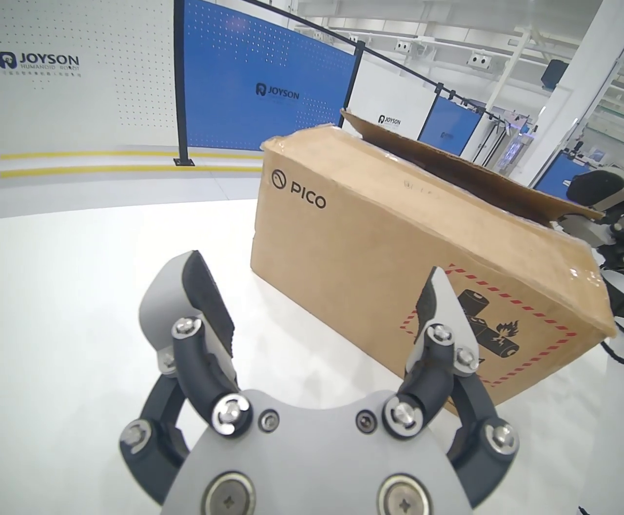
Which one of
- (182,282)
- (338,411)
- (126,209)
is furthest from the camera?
(126,209)

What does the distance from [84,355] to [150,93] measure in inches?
76.54

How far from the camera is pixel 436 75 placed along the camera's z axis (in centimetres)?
488.6

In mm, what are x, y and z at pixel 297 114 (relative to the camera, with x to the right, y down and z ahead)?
(-182, -1309, 2092)

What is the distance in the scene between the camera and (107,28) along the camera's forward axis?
1.13 meters

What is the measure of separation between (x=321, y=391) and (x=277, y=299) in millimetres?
115

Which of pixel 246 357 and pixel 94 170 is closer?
pixel 246 357

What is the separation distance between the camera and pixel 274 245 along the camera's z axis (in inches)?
10.25

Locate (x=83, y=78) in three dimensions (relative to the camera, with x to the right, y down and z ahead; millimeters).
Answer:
(-1376, -1049, 1221)

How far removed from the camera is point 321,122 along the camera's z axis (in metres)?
2.27

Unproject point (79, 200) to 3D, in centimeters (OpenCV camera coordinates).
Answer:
(-129.5, -30.9, 118.4)

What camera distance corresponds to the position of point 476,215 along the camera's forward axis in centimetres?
19.0

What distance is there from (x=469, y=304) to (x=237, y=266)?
0.870 feet

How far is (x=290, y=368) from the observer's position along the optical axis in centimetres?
22.9

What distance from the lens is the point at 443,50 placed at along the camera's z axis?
15.265 ft

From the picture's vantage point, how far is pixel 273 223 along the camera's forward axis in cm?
24.3

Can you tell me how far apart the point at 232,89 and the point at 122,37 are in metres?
0.70

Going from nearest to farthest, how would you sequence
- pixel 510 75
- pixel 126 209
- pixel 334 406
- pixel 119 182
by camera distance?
pixel 334 406 → pixel 126 209 → pixel 119 182 → pixel 510 75

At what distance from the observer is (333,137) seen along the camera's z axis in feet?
0.80

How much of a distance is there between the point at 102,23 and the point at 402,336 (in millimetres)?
2064

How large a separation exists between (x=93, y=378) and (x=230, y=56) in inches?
82.32

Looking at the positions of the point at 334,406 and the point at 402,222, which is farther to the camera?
the point at 334,406

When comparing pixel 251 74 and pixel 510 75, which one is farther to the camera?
pixel 510 75
